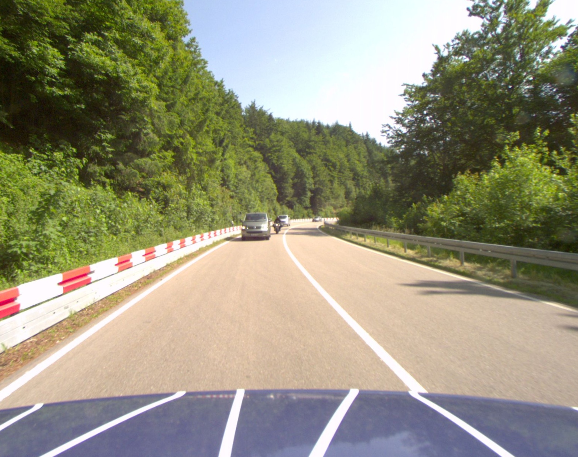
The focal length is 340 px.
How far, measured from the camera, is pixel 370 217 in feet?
107

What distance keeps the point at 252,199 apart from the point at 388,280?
4826cm

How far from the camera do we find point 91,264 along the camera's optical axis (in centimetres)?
699

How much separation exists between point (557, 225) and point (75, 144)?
64.3 feet

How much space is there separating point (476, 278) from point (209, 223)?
1819 centimetres

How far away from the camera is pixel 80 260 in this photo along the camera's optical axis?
793 cm

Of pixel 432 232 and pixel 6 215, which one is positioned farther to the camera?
pixel 432 232

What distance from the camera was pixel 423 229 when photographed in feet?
77.2

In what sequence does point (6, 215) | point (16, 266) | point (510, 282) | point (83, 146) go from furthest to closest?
point (83, 146) → point (510, 282) → point (6, 215) → point (16, 266)

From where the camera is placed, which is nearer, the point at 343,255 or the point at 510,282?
the point at 510,282

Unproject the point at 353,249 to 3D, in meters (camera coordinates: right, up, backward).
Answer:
(2.98, -1.05, -17.28)

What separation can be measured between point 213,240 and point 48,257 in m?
12.9

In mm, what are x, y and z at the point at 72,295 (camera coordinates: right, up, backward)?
(-3603, -1105, -5110)

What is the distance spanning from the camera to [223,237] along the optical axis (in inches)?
933

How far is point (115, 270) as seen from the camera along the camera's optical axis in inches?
270

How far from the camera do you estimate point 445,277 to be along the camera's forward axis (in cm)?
978

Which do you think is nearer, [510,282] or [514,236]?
[510,282]

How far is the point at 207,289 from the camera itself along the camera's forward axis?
783 cm

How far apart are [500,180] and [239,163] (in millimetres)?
51314

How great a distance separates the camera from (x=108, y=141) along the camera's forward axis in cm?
1403

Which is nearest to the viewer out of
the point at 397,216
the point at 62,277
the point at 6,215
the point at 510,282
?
the point at 62,277

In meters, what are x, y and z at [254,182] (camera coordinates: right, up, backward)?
(-7.47, 9.11, -66.20)

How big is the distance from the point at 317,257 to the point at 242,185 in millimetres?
52591
